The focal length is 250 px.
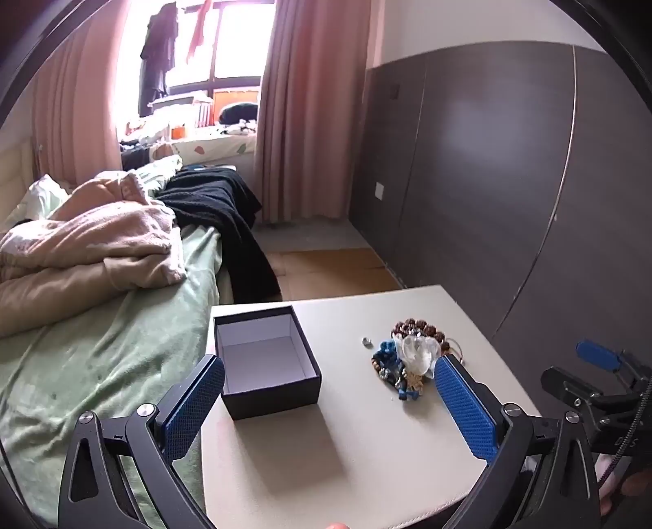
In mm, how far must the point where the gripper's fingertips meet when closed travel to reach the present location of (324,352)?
210

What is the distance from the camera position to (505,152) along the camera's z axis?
54.2cm

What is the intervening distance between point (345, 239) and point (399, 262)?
0.479 m

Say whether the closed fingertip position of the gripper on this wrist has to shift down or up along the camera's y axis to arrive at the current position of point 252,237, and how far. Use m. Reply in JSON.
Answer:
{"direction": "up", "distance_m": 0.194}

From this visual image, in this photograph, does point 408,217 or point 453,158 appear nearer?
point 453,158

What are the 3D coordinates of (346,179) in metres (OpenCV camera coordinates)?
(0.124, -0.701, 1.590)

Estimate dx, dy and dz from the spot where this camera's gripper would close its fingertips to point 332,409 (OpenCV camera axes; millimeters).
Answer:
(6, 110, 131)

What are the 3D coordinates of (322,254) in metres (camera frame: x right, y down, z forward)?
(-0.027, -0.159, 1.418)

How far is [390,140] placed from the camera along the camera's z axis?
1.159 meters

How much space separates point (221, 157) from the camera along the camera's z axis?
4.519ft

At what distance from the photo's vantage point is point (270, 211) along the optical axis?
5.131 ft

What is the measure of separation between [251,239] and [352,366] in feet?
2.171

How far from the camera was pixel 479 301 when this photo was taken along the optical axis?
743 mm

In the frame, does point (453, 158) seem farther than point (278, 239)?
No

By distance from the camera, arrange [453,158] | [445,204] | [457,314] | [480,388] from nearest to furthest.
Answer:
[480,388], [457,314], [453,158], [445,204]

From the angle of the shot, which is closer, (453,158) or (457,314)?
(457,314)

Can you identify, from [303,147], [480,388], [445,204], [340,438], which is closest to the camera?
[480,388]

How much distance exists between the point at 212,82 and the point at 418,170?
214.1cm

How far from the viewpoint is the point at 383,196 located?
4.324 ft

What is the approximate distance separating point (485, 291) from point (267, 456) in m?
0.787

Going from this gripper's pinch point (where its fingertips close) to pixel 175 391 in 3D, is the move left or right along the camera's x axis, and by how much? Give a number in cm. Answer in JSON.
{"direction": "left", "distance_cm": 5.5}

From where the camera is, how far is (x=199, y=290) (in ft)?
1.376

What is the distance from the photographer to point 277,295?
1.075 meters

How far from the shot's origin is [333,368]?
0.311m

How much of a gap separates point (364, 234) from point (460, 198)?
2.830 ft

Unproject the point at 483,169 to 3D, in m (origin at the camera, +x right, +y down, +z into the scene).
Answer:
(0.511, -0.372, 0.644)

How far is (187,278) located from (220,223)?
27.3 cm
